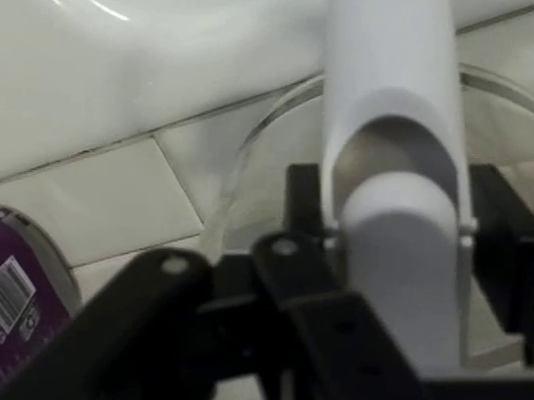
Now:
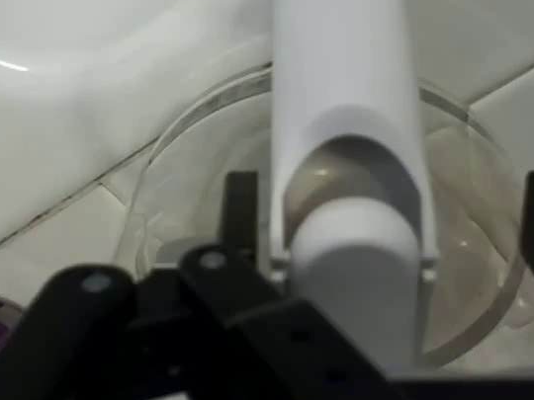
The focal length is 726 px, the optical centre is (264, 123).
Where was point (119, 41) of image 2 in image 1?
[206, 12]
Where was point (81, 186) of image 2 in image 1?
[133, 134]
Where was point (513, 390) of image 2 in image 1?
on the gripper
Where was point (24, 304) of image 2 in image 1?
[45, 228]
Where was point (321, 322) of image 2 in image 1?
on the gripper
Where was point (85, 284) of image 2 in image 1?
on the gripper
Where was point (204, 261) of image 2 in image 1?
on the gripper
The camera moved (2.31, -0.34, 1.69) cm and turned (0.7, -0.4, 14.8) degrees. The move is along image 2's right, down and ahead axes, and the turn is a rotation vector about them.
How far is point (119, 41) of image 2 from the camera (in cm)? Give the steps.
In image 1: (206, 12)
Lens distortion: small
Corrected for the turn = (206, 12) rotated by (-0.7, 0.4, -14.8) degrees = (186, 39)
Disparity in x = 186 - 119 = 67 px
Pixels from centre = 186 - 264 = -78 px
Depth = (focal length * move right - pixels from centre * move ahead) / disparity = (726 * 2.31 - (-78) * 1.69) / 67 = (1677.06 - (-131.82)) / 67 = 1808.88 / 67 = 27.0 cm
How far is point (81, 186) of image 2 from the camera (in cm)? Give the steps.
In image 1: (133, 134)
Lens distortion: small
Corrected for the turn = (133, 134) rotated by (-0.7, 0.4, -14.8) degrees = (146, 175)
Disparity in x = 146 - 81 = 65 px
Pixels from centre = 146 - 264 = -118 px
Depth = (focal length * move right - pixels from centre * move ahead) / disparity = (726 * 2.31 - (-118) * 1.69) / 65 = (1677.06 - (-199.42)) / 65 = 1876.48 / 65 = 28.9 cm
